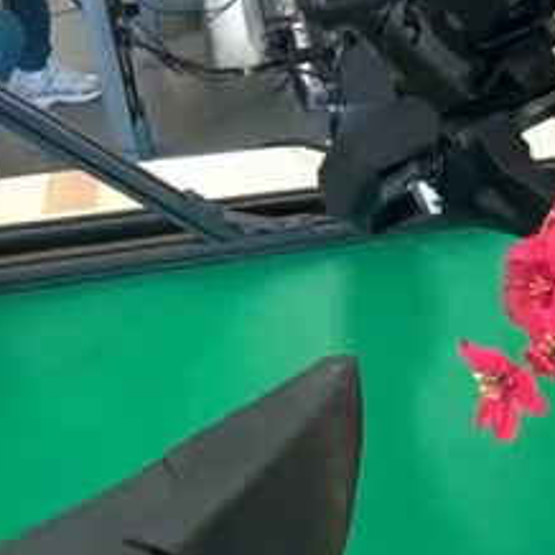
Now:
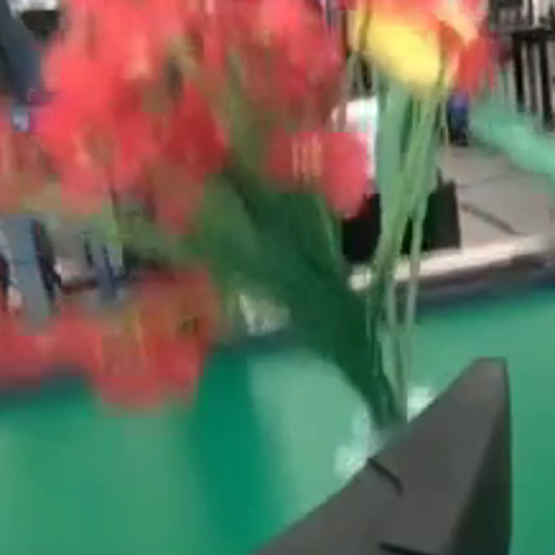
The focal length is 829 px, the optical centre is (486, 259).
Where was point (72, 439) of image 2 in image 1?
[281, 331]
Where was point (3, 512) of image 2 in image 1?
hidden
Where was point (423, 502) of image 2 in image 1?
on the gripper
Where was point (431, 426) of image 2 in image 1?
on the gripper
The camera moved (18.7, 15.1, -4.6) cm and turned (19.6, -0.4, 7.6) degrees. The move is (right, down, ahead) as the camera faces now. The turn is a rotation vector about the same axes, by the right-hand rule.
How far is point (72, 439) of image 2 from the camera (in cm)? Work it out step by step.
Same point in image 1: (281, 331)
Lens distortion: small
Without the rotation = (281, 331) rotated by (-19.6, 0.4, -7.6) degrees = (299, 667)
Disparity in y = 667 - 439 = 228 px
Pixels from centre = 667 - 259 = 408 px
Depth = (focal length * move down - pixels from centre * move ahead) / disparity = (829 * 15.1 - 408 * (-4.6)) / 228 = (12517.9 - (-1876.8)) / 228 = 14394.7 / 228 = 63.1 cm
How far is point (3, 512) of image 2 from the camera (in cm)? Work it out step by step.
Same point in image 1: hidden, so can't triangulate
Estimated depth ≈ 54.2 cm
